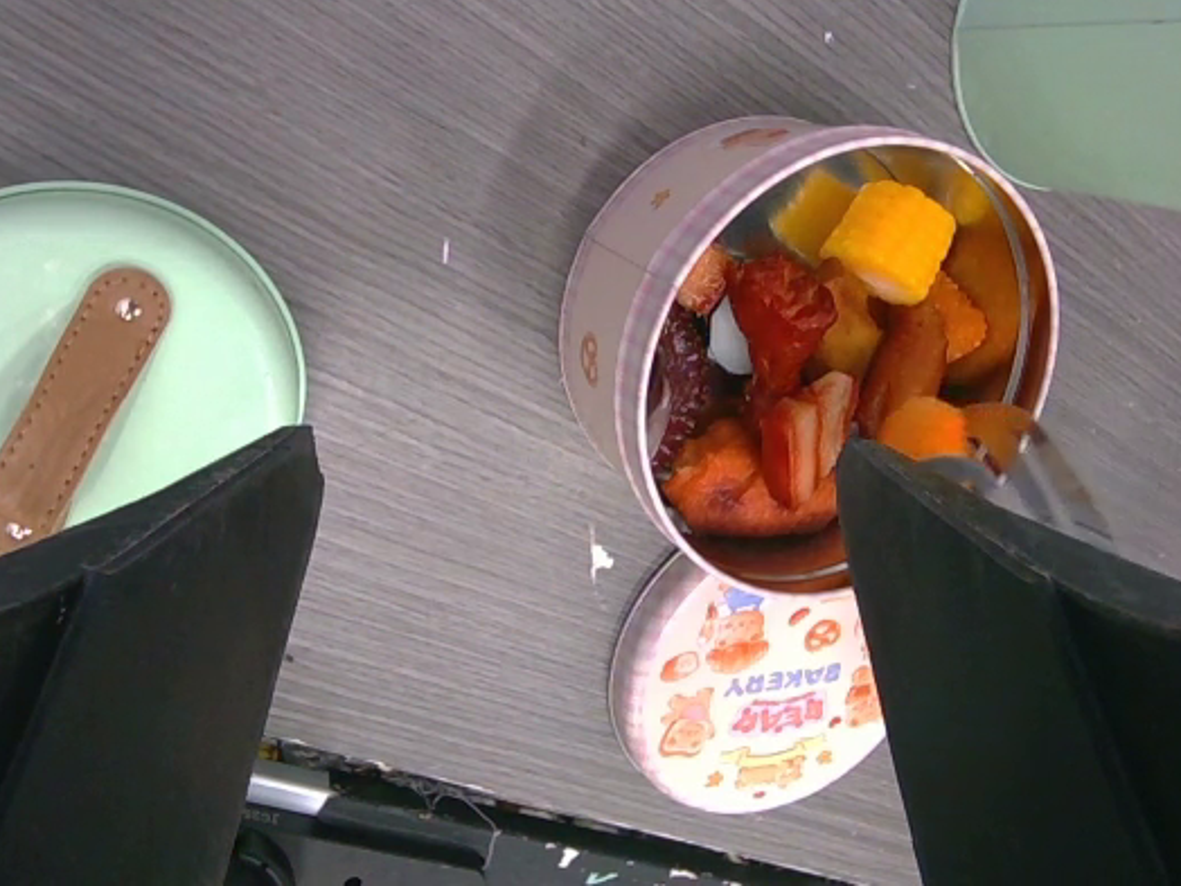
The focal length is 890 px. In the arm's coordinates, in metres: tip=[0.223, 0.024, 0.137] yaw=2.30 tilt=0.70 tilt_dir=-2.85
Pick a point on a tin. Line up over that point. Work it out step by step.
Tin: pixel (623, 289)
Spot straight below the gripper: (441, 302)
Error right in the picture ≈ 0.040 m
Error up in the picture ≈ 0.010 m
Picture right, in the arm's axes = (cos(yaw), sin(yaw)) = (cos(2.30), sin(2.30)) = (-0.666, 0.746)
Picture up, in the arm's axes = (-sin(yaw), cos(yaw)) = (-0.746, -0.666)
Move = error right × picture right + error up × picture up = 0.040 × (-0.666, 0.746) + 0.010 × (-0.746, -0.666) = (-0.034, 0.023) m
Target = tip + move = (0.223, 0.024) + (-0.034, 0.023) = (0.189, 0.047) m
Distance to move = √((-0.034)² + 0.023²) = 0.041 m
Lined up already (within 0.02 m)? 0.041 ≥ 0.02, so no
